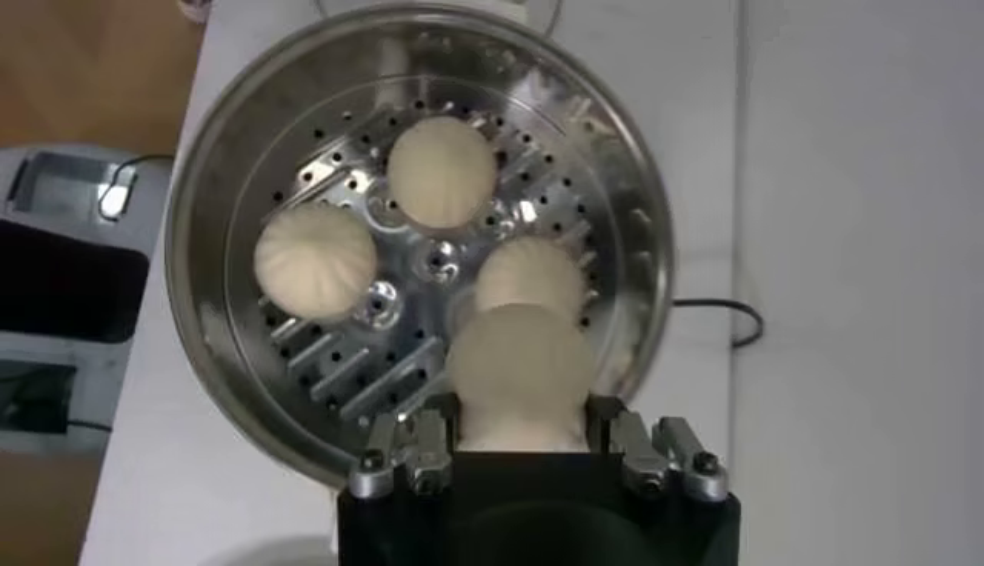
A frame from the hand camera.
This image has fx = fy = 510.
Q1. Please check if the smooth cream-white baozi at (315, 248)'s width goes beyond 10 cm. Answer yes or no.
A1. no

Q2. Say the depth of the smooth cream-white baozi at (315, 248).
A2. 30.9 cm from the camera.

